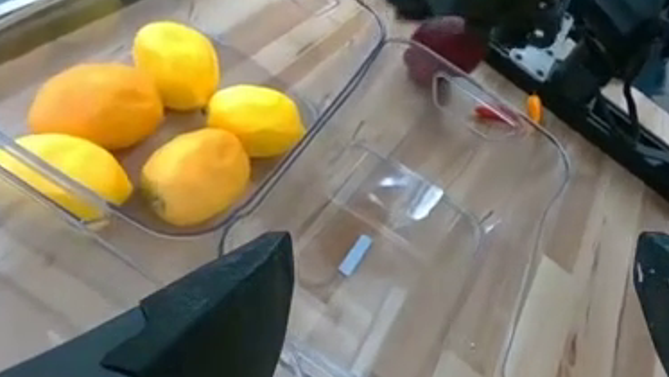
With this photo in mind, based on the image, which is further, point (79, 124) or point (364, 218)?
point (364, 218)

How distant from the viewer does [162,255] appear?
382mm

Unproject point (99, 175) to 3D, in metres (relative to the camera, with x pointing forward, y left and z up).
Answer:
(0.348, 0.130, 0.008)

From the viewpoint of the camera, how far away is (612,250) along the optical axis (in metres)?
0.542

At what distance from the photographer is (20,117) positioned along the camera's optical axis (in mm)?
400

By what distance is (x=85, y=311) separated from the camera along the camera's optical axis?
349mm

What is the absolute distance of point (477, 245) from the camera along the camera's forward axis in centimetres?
48.5

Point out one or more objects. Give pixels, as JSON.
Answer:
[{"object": "clear bin", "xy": [296, 4]}]

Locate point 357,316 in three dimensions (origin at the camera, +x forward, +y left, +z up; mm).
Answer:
(407, -18, -88)

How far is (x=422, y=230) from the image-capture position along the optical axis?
0.472m

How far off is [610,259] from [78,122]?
462 mm

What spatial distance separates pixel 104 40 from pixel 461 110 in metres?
0.327

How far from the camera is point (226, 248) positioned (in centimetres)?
40.1

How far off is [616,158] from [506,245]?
0.235 meters

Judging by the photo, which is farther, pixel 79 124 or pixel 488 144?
pixel 488 144

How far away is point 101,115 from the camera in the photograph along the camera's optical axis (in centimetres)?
36.6

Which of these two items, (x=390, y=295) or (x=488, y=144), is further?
(x=488, y=144)

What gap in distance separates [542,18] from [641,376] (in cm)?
32.9
